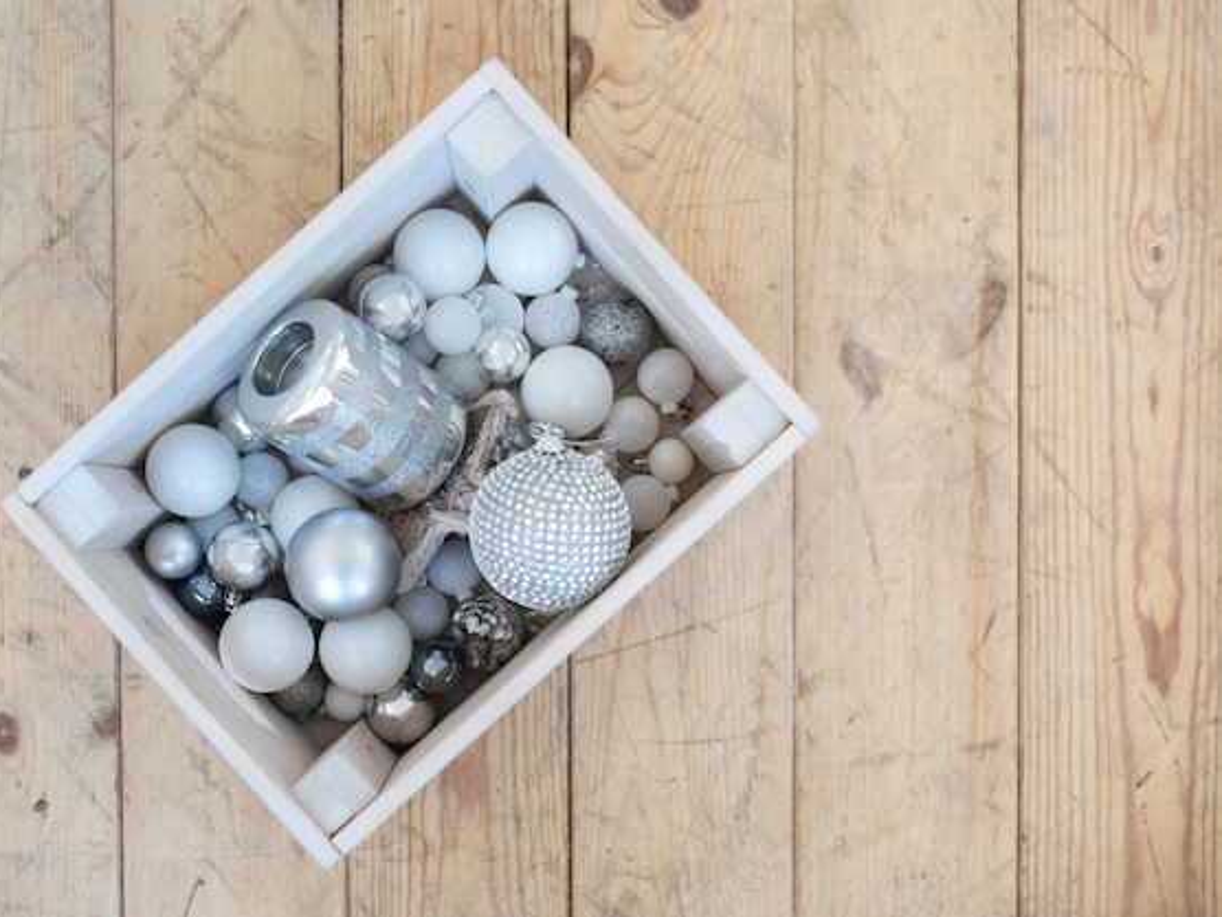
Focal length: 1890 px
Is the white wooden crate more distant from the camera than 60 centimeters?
Yes

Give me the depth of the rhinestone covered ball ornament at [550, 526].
108.9 centimeters

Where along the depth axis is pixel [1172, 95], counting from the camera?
132.5 centimeters

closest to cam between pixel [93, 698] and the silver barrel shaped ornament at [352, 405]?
The silver barrel shaped ornament at [352, 405]

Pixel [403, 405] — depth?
112.4 centimeters

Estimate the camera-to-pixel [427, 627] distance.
121.2 centimeters

